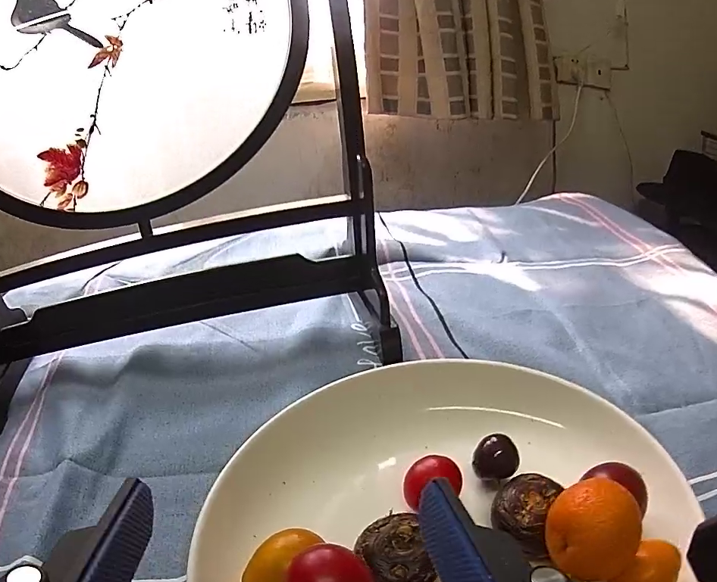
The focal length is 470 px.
<question>Can you measure point x=126, y=142 to point x=233, y=430 (millimeters)?</question>
<answer>223 millimetres</answer>
<question>Can you measure point x=289, y=76 to point x=638, y=403 (millimeters)?</question>
<answer>351 millimetres</answer>
<question>Can you measure point x=263, y=63 to point x=449, y=413 (millimeters)?</question>
<answer>276 millimetres</answer>
<question>How much more distant from the viewpoint is point x=458, y=238 than point x=233, y=430 (millimeters)?</question>
<answer>267 millimetres</answer>
<question>Tell me the distance from the viewpoint to point x=263, y=63. Report lengths in millimeters.</question>
<answer>314 millimetres</answer>
<question>Could you figure out which of point x=449, y=413 and point x=289, y=76 is farther away?</question>
<answer>Point x=289, y=76</answer>
